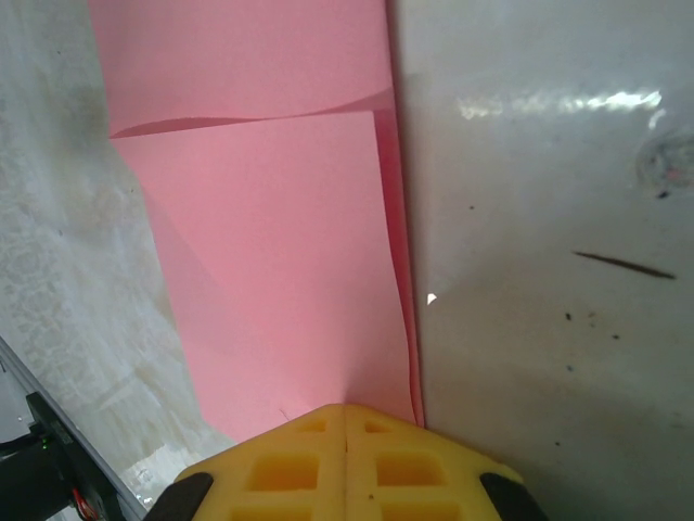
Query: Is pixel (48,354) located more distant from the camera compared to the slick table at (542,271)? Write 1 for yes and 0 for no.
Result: 1
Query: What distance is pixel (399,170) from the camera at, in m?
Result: Approx. 0.065 meters
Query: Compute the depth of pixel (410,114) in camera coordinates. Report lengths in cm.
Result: Approx. 6.2 centimeters
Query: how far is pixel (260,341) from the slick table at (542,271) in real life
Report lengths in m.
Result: Approx. 0.072 meters
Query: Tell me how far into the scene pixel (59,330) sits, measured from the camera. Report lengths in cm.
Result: Approx. 26.4 centimeters
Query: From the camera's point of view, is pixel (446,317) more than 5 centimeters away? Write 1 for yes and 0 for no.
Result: 1
